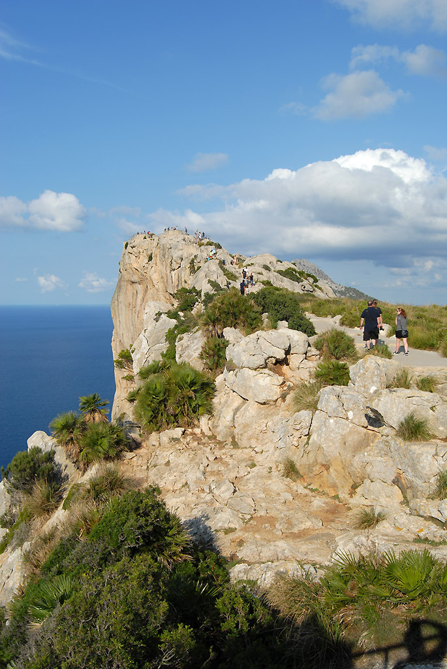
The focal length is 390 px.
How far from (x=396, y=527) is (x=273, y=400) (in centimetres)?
571

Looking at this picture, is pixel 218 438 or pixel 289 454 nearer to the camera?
pixel 289 454

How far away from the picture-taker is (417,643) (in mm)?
4531

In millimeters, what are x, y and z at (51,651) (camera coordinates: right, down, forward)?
(-1768, 3252, 3994)

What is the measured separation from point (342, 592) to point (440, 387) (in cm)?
568

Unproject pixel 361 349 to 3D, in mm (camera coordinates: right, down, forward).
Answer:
(4754, 507, 13438)

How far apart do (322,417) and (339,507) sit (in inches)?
85.9

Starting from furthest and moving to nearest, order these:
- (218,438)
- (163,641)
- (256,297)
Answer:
(256,297) → (218,438) → (163,641)

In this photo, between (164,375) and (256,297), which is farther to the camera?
(256,297)

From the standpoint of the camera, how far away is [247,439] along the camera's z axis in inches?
470

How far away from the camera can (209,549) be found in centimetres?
764

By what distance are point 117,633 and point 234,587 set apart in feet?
7.76

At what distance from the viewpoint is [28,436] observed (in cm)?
4994

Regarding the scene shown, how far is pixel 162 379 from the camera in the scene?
13.5 metres

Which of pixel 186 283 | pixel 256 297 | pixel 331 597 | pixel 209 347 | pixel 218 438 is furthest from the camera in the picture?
pixel 186 283

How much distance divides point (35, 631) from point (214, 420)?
852 cm

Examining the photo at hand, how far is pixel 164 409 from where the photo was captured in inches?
510

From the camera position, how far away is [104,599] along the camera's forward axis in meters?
4.36

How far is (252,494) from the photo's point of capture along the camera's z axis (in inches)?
374

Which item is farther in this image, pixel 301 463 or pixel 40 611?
pixel 301 463

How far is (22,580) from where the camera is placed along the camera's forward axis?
8.23 metres

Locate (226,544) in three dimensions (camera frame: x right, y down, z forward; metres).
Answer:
(0.05, 4.16, 7.72)

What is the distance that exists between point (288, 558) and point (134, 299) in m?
32.9
